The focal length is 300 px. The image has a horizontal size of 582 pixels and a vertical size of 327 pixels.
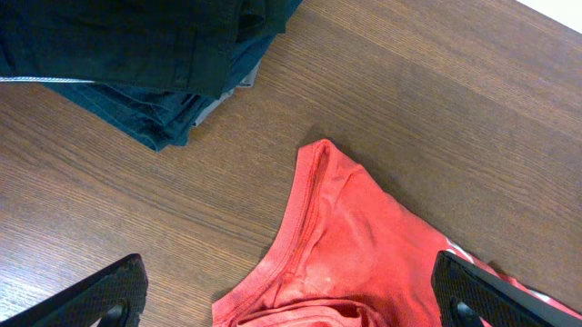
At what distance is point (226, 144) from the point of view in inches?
12.10

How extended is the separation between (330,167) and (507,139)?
23.3cm

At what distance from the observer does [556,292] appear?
1.120 ft

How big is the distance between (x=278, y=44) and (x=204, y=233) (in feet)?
0.718

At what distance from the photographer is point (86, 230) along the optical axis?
0.279 meters

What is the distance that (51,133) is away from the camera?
28.4cm

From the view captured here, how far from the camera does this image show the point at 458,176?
34.2 cm

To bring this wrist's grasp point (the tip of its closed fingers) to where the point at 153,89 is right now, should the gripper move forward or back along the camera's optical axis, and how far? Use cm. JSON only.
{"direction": "forward", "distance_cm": 15.2}

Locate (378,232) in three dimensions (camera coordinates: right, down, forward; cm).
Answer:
(9.0, 7.0, 30.6)

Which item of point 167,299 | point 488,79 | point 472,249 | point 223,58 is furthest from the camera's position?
point 488,79

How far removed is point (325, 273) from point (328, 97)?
188 millimetres

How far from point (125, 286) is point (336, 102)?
0.937 ft

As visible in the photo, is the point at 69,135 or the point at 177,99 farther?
the point at 69,135

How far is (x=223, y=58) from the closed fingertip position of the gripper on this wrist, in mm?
208

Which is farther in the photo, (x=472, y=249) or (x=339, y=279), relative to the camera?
(x=472, y=249)

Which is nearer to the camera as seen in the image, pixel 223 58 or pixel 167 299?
pixel 223 58

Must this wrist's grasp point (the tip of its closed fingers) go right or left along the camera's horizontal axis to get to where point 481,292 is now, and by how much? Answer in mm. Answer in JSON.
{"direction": "right", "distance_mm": 48}

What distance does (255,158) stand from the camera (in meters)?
0.310

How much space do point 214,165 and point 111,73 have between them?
12.1 centimetres

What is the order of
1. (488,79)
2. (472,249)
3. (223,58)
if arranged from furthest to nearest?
1. (488,79)
2. (472,249)
3. (223,58)

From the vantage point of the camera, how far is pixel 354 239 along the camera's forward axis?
30.5 centimetres

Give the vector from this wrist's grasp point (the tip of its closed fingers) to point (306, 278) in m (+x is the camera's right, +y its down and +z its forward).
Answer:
(0.016, 0.080, 0.200)

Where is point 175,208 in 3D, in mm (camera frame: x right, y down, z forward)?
(-116, 43, 292)

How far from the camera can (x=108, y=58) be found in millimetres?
243

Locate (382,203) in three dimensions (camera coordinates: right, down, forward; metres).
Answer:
(0.094, 0.040, 0.306)

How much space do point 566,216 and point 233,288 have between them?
1.323 feet

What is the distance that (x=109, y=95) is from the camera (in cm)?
27.3
